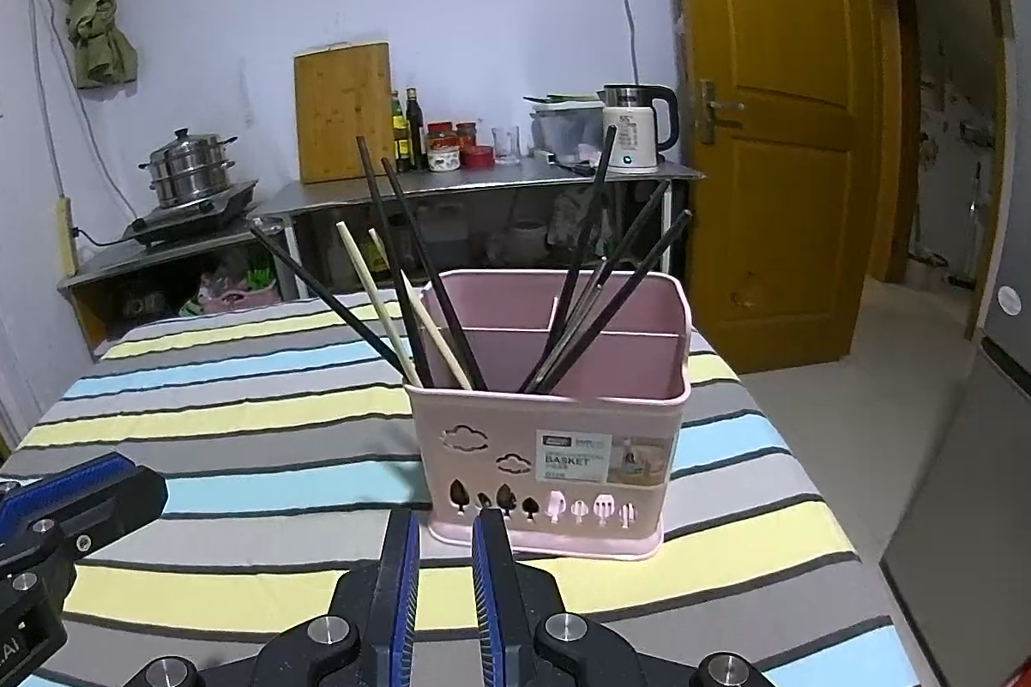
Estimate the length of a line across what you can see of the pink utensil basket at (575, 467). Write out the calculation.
Physical span ≈ 13.6 cm
Opposite edges: (413, 411), (681, 417)
Span in the image = √((681 - 413)² + (417 - 411)²) = 268 px
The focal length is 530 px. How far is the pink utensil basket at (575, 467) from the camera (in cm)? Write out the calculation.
Distance = focal length × physical span / span in the image = 530 × 13.6 / 268 = 26.9 cm
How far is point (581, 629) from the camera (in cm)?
7.8
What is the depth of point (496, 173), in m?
1.366
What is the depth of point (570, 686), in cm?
7.0
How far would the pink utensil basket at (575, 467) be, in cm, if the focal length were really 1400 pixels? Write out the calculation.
Distance = focal length × physical span / span in the image = 1400 × 13.6 / 268 = 71.0 cm
